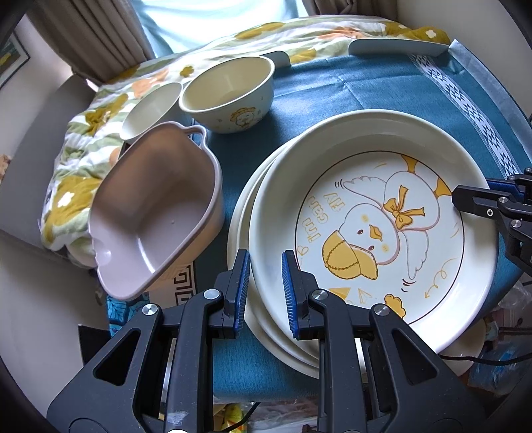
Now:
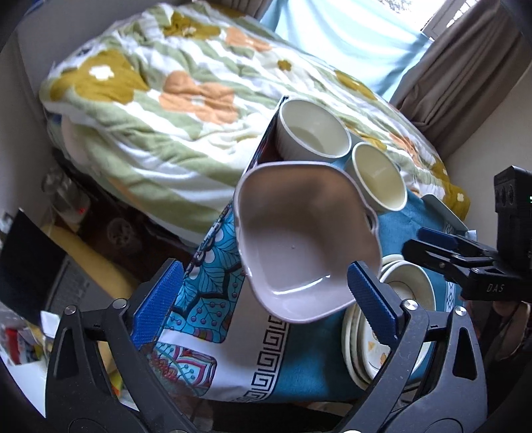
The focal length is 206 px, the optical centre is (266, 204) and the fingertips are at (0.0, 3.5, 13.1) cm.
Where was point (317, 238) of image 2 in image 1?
[193, 196]
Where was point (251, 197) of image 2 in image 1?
[117, 211]
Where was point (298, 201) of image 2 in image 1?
[163, 178]
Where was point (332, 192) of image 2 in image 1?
[171, 146]
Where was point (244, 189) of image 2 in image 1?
[99, 213]
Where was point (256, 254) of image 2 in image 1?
[143, 254]
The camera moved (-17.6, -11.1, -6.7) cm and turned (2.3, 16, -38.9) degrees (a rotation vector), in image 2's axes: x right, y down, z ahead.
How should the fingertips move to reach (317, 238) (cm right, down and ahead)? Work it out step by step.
Same point in image 1: (193, 196)
Lens distortion: small
Corrected for the turn = (193, 196) rotated by (-2.3, -16, 38.9) degrees = (147, 133)
Shift in x = 147 - 317 = -170 px
Pixels from centre = 147 - 266 = -119 px
Depth = (focal length · move right - pixels from centre · move ahead) / shift = (206 · (-17.6) - (-119) · (-6.7)) / (-170) = (-3625.6 - 797.3) / (-170) = -4422.9 / (-170) = 26.0 cm
Right of the camera ≈ 6.7 cm
Down from the camera ≈ 4.5 cm
From the fingertips = (right, down, depth) - fingertips = (6.7, 4.5, 26.0) - (0.0, 3.5, 13.1) = (6.7, 1.0, 12.9) cm
If I closed now, would that point be between the fingertips? no
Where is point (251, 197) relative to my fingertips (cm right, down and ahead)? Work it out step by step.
Same point in image 1: (117, 211)
Lens distortion: too large to triangulate
Depth by eye ≈ 21.3 cm
Right of the camera = (x - centre x) · depth / focal length = (251 - 266) · 21.3 / 206 = -1.6 cm
Down from the camera = (y - centre y) · depth / focal length = (197 - 204) · 21.3 / 206 = -0.7 cm
From the fingertips = (right, down, depth) - fingertips = (-1.6, -0.7, 21.3) - (0.0, 3.5, 13.1) = (-1.6, -4.2, 8.2) cm
If I closed now, would that point be between the fingertips? no
